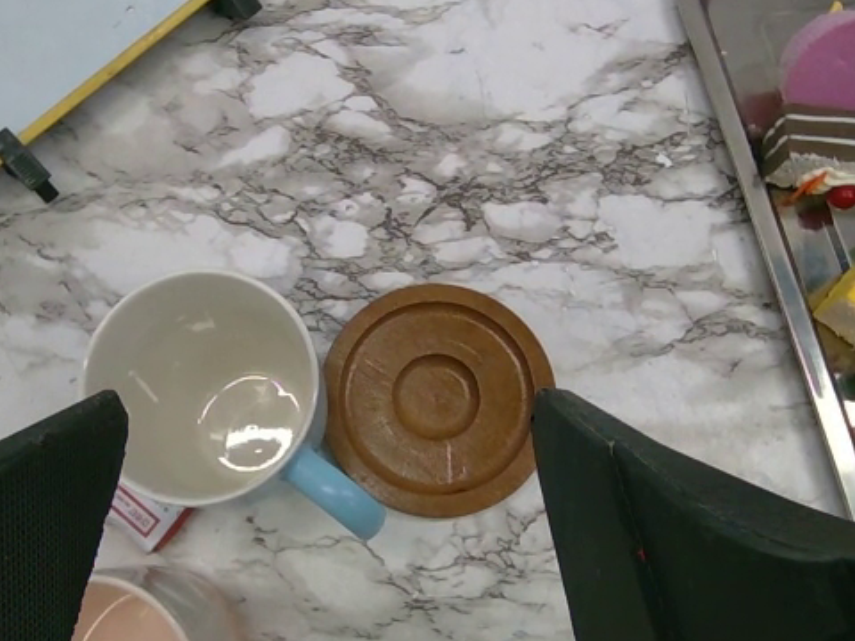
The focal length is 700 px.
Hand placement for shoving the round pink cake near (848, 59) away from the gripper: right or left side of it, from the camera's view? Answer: Left.
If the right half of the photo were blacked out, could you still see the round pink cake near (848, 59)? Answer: No.
